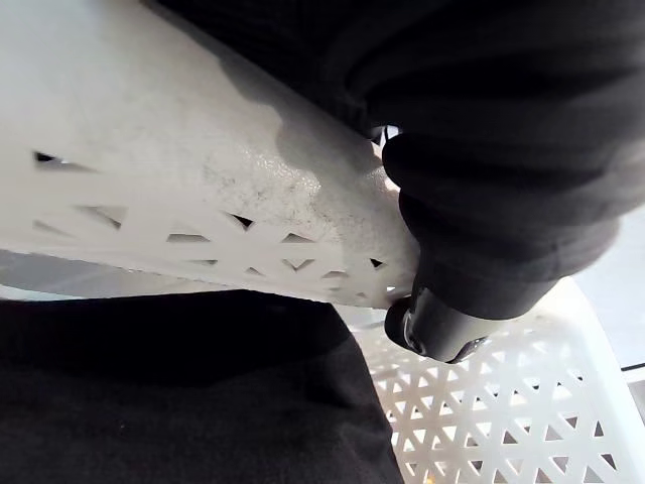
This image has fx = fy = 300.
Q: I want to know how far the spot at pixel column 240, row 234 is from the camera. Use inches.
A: 2.6 in.
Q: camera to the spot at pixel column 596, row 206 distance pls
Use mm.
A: 45 mm.
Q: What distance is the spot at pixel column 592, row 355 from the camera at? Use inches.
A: 4.8 in.
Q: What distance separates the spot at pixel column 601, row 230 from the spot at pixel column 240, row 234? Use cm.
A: 6.8 cm.
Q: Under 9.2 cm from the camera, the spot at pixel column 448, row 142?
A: Yes.
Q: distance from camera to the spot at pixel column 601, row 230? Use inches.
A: 2.1 in.
